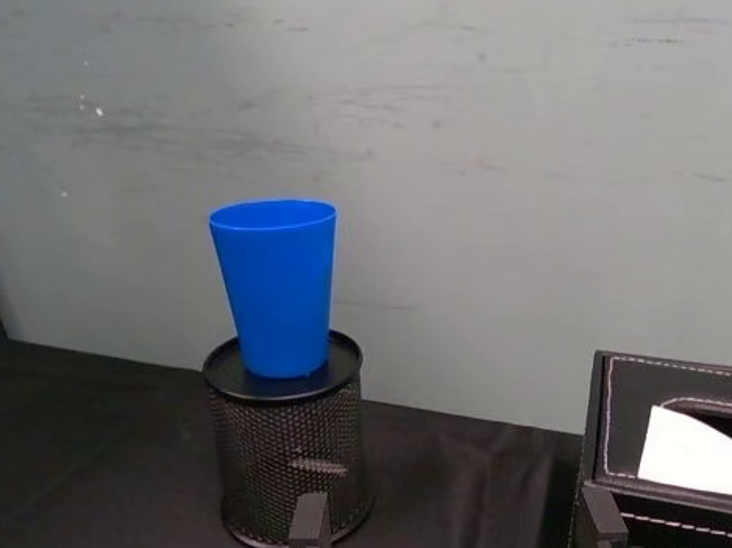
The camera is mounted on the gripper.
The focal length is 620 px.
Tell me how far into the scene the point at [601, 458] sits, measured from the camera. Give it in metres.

0.240 m

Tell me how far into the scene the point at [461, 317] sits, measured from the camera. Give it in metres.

0.756 m

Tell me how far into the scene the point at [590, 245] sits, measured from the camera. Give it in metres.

0.674 m

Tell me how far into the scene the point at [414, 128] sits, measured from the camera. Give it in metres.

0.701 m

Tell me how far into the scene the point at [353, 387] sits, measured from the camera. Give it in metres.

0.322 m

